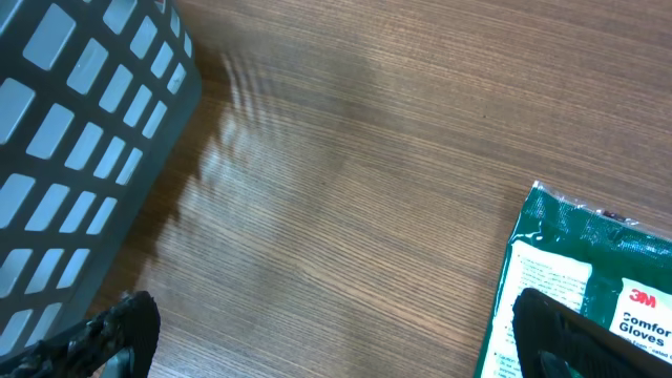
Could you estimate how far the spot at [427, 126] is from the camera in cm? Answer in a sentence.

Seen from the camera, the spot at [427, 126] lies at a depth of 27.8 cm.

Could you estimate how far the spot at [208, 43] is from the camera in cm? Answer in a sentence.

Seen from the camera, the spot at [208, 43] lies at a depth of 31.1 cm.

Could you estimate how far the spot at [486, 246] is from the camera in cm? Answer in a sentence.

Seen from the camera, the spot at [486, 246] lies at a depth of 25.2 cm.

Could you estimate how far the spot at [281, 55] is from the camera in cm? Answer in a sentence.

Seen from the camera, the spot at [281, 55] lies at a depth of 30.2 cm.

